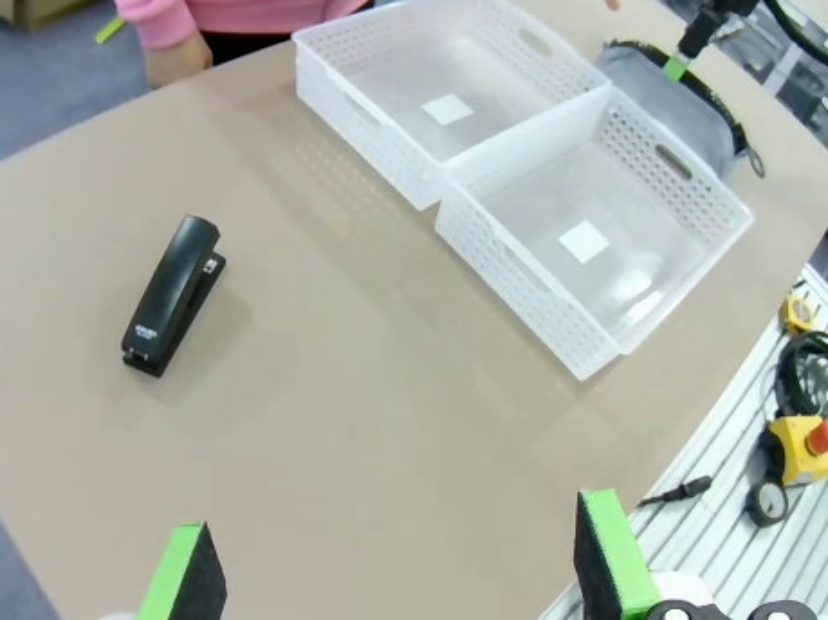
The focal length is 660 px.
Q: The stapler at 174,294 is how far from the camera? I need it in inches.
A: Looks like 18.2 inches.
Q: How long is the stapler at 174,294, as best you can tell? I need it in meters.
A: Somewhere around 0.121 meters.
